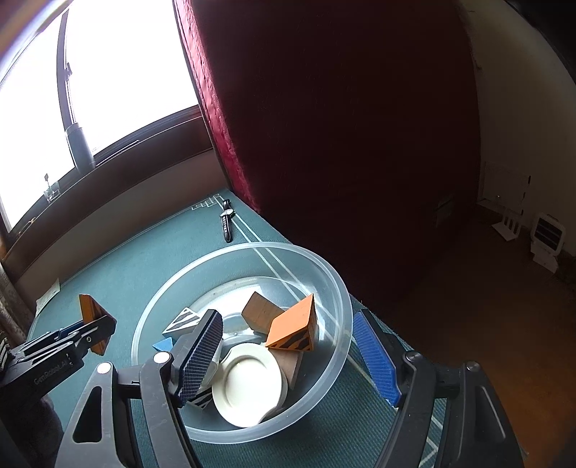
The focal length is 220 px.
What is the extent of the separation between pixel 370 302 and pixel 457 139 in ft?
2.962

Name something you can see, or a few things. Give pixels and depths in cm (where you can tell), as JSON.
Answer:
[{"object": "white saucer", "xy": [248, 385], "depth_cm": 13.9}, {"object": "clear plastic bowl", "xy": [251, 247]}, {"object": "wristwatch", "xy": [226, 219], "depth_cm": 39.9}, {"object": "orange striped wedge", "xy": [293, 324], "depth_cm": 16.1}]

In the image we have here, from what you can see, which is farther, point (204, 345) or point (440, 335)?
point (440, 335)

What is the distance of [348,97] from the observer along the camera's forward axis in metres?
0.421

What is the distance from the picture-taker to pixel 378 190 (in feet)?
1.908

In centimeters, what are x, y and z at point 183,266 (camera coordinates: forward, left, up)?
(33.6, 17.4, -2.1)

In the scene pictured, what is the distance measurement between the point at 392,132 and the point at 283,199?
0.397 meters

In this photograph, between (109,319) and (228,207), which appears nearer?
(109,319)

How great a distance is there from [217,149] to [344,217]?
0.381 metres

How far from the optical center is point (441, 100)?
59.5cm

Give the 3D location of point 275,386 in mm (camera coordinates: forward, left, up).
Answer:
(128, 9, -88)

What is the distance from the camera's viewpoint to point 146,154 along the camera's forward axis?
49.6 centimetres

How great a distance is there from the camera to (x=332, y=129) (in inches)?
17.41

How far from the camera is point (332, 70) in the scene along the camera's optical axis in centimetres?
37.3

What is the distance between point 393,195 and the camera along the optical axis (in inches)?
24.57

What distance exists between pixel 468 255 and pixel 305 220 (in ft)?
3.489

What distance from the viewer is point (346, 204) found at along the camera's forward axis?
0.545 meters

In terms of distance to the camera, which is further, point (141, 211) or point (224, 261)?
point (141, 211)
